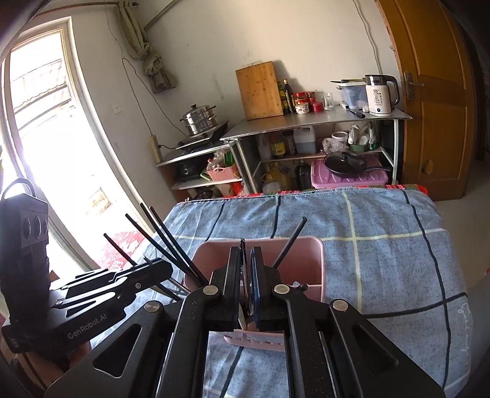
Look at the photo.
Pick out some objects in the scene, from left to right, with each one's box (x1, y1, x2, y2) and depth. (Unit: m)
pink storage box: [184, 236, 326, 351], 0.198 m
pink basket: [207, 164, 241, 181], 1.326 m
wooden cutting board: [236, 62, 283, 120], 1.210 m
clear plastic container: [256, 133, 272, 161], 1.402 m
dark glass bottle: [284, 79, 296, 113], 1.180 m
clear plastic container: [293, 126, 316, 154], 1.289 m
red lidded jar: [293, 92, 308, 105], 1.169 m
dark glass bottle: [295, 159, 311, 190], 1.485 m
red lidded jar: [306, 92, 316, 104], 1.163 m
red lidded jar: [310, 101, 324, 112], 1.129 m
pink storage box: [311, 156, 388, 189], 1.184 m
black frying pan: [323, 152, 391, 178], 1.072 m
clear plastic container: [338, 81, 368, 109], 0.897 m
white electric kettle: [363, 74, 400, 116], 0.703 m

